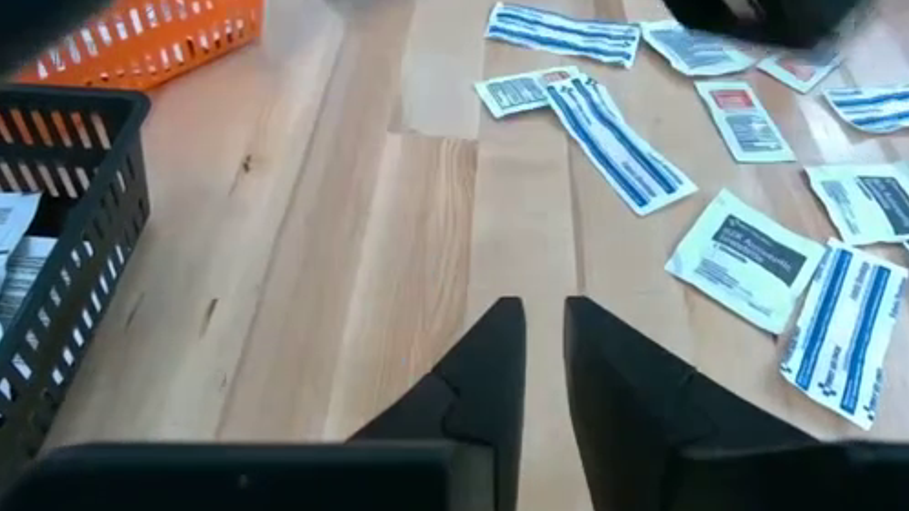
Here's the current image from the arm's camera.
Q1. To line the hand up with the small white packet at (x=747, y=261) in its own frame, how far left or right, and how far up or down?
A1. right by 0.099 meters, down by 0.046 meters

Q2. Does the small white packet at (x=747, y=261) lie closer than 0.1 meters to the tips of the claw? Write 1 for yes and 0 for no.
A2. 0

